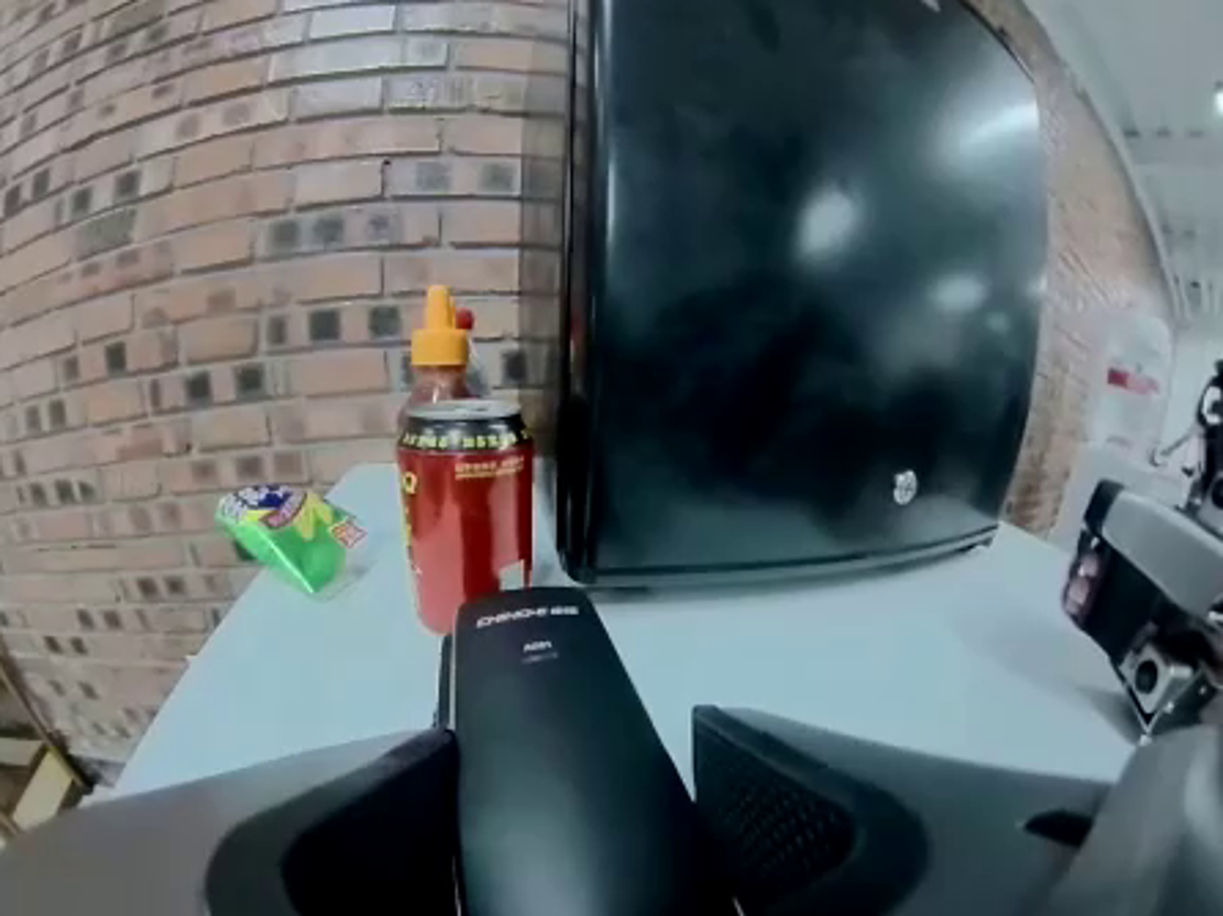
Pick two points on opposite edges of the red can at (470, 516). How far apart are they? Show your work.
True span ≈ 6.1 cm
Opposite edges: (404, 516), (530, 516)
Span in pixels = 530 − 404 = 126 px
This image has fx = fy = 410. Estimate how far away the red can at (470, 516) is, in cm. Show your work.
Distance from the camera = focal length × true span ÷ span in pixels = 410 × 6.1 ÷ 126 = 19.8 cm
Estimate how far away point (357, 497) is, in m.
0.411
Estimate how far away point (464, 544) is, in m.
0.192
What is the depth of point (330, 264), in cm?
42.5
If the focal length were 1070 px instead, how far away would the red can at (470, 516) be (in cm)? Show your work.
Distance from the camera = focal length × true span ÷ span in pixels = 1070 × 6.1 ÷ 126 = 51.8 cm
